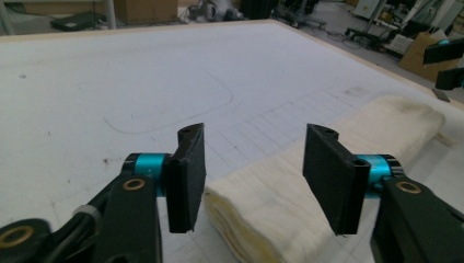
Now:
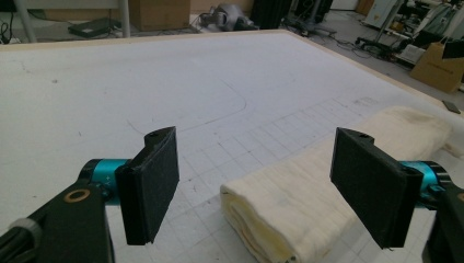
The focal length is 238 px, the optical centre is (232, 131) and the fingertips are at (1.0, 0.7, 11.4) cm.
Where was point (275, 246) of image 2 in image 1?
[261, 251]
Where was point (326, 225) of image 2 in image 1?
[317, 225]
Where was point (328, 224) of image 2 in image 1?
[319, 224]
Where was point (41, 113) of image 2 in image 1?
[4, 111]
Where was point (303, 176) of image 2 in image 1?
[292, 173]
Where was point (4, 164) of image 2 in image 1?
out of view
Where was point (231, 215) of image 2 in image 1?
[215, 217]
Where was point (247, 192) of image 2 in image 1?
[231, 192]
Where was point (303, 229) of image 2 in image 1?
[291, 232]
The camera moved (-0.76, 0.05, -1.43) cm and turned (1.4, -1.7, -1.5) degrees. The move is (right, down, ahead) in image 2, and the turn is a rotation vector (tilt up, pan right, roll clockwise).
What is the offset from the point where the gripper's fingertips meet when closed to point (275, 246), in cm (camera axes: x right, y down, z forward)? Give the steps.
Match in image 1: (261, 251)
Lens distortion: small
With the camera's turn undone = (261, 251) rotated by (-1.4, 1.7, 1.5) degrees = (265, 260)
Disparity in y = 260 - 246 = 14 px
Pixels from centre = 260 - 131 = 129 px
Depth = (focal length · move down - pixels from centre · move ahead) / disparity = (238 · 0.05 - 129 · (-1.43)) / 14 = (11.9 - (-184.47)) / 14 = 196.37 / 14 = 14.0 cm
Right of the camera = (x - centre x) · depth / focal length = (275 - 232) · 14.0 / 238 = 2.5 cm
Down from the camera = (y - centre y) · depth / focal length = (246 - 131) · 14.0 / 238 = 6.8 cm
Offset = (right, down, depth) - fingertips = (2.5, 6.8, 14.0) - (1.0, 0.7, 11.4) = (1.5, 6.1, 2.6) cm
Between the fingers? no
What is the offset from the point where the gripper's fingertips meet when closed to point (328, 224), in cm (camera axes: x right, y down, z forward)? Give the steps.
Match in image 1: (319, 224)
Lens distortion: small
With the camera's turn undone = (319, 224) rotated by (-1.4, 1.7, 1.5) degrees = (325, 234)
Disparity in y = 234 - 224 = 10 px
Pixels from centre = 234 - 131 = 103 px
Depth = (focal length · move down - pixels from centre · move ahead) / disparity = (238 · 0.05 - 103 · (-1.43)) / 10 = (11.9 - (-147.29)) / 10 = 159.19 / 10 = 15.9 cm
Right of the camera = (x - centre x) · depth / focal length = (328 - 232) · 15.9 / 238 = 6.4 cm
Down from the camera = (y - centre y) · depth / focal length = (224 - 131) · 15.9 / 238 = 6.2 cm
Offset = (right, down, depth) - fingertips = (6.4, 6.2, 15.9) - (1.0, 0.7, 11.4) = (5.4, 5.5, 4.5) cm
Between the fingers? no
